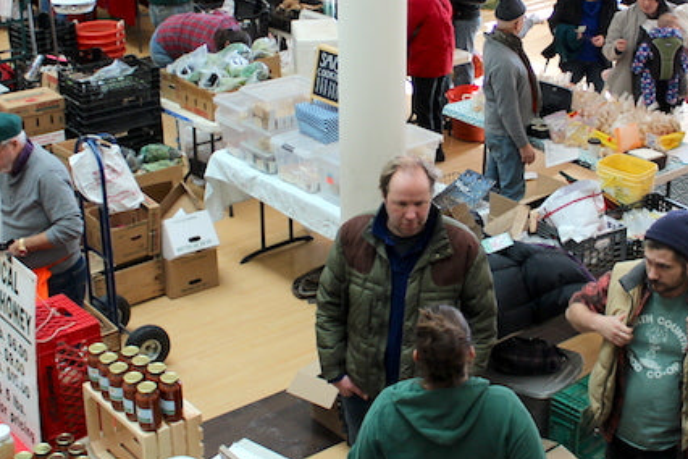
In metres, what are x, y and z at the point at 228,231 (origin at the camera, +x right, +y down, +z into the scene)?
(-0.80, 0.01, 8.53)

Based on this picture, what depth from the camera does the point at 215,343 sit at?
23.3 feet

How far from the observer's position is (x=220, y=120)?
26.0ft

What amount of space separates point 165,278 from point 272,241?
3.07 ft

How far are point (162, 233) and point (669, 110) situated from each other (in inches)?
137

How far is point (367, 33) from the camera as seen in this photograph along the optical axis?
19.2ft

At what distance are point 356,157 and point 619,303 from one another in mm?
2258

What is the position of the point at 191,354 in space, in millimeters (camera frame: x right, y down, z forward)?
(-859, 700, 6997)

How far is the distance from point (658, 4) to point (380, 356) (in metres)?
4.18

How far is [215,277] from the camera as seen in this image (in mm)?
7754

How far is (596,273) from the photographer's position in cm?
638

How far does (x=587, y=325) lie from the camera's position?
427cm

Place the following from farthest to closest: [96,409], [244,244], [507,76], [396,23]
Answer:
[244,244], [507,76], [396,23], [96,409]

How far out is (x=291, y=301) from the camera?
7.57 m

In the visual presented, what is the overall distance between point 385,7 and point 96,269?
282cm

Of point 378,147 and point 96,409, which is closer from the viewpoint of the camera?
point 96,409

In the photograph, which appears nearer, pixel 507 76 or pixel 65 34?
pixel 507 76

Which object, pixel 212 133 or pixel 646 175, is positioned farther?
pixel 212 133

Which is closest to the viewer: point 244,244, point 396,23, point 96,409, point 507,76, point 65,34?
point 96,409

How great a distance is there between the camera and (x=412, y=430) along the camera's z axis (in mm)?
3583

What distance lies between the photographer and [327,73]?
761cm

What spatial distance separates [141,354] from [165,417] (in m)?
0.35

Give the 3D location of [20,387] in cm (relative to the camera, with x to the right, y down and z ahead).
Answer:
(-128, 62, 497)
